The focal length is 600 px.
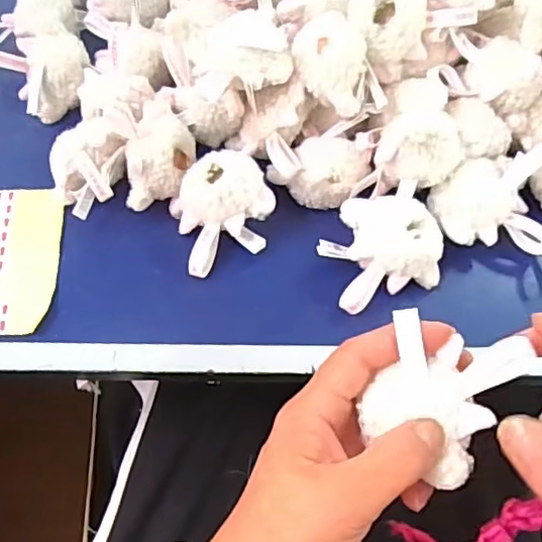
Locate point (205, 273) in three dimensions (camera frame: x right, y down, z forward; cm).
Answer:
(-4.6, 0.2, 40.5)

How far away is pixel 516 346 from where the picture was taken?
0.274 meters

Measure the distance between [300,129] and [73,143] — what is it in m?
0.159

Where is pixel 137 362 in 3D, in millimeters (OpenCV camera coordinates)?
(-86, 59, 373)

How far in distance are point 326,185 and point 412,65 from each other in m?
0.107

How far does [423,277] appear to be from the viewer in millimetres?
411

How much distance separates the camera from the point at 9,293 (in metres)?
0.388

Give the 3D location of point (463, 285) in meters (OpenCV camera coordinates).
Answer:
(0.128, 0.011, 0.429)

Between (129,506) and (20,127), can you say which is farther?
(20,127)

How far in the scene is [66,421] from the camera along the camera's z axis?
88.4 cm

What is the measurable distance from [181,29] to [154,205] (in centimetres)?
13.2

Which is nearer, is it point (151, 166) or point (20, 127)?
point (151, 166)

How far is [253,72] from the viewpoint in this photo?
0.408 meters

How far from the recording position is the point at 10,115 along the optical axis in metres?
0.469

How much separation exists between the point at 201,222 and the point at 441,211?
0.162 metres

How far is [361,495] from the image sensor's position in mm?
253

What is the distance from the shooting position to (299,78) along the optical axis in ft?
1.371

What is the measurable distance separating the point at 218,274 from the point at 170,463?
5.59 inches

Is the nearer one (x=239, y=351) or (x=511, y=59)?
(x=239, y=351)

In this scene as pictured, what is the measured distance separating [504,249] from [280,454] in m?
0.243

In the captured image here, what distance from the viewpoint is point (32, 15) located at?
47.5cm
